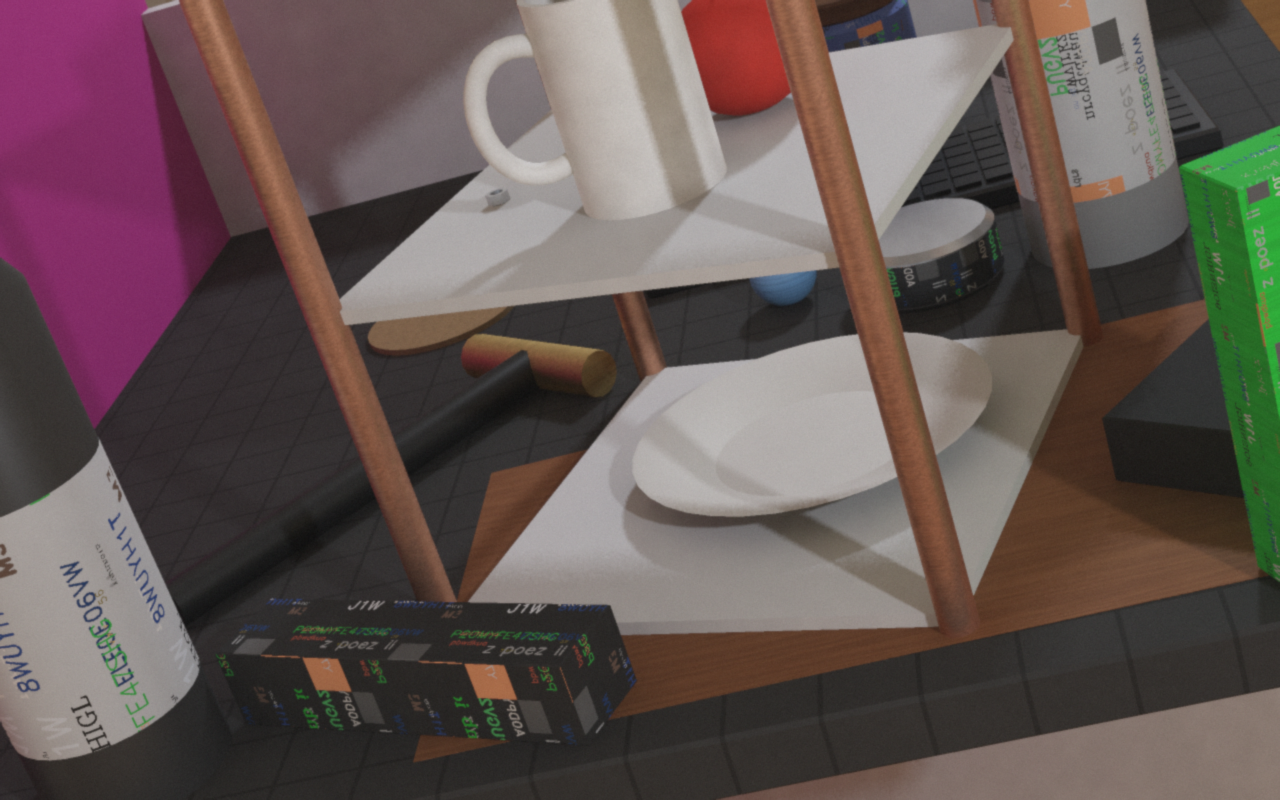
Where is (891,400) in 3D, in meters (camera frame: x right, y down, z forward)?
(0.097, 0.000, 0.779)

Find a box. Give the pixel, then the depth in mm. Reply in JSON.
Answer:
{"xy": [431, 668], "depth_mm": 852}

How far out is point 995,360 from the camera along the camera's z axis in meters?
1.026

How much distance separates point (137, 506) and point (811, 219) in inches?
22.15

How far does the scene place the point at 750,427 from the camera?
1.031 meters

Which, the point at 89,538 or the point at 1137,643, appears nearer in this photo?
the point at 1137,643

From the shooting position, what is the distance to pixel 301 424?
1249 mm

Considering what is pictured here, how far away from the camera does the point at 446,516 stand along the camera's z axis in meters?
1.069

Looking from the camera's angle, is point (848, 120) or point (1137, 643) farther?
point (848, 120)

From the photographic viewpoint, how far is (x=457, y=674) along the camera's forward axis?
0.846 meters

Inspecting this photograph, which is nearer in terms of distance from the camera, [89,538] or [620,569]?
[89,538]

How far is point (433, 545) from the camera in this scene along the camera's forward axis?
0.925 m

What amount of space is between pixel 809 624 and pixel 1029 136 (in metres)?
0.280

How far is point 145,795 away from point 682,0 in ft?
2.845

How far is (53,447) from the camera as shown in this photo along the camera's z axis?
32.71 inches

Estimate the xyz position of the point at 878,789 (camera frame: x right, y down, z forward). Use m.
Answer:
(0.220, 0.359, 1.864)

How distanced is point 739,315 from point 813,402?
0.567 feet

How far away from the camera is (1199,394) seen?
0.876m

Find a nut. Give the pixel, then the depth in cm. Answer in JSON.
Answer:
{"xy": [497, 197], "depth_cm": 94.2}
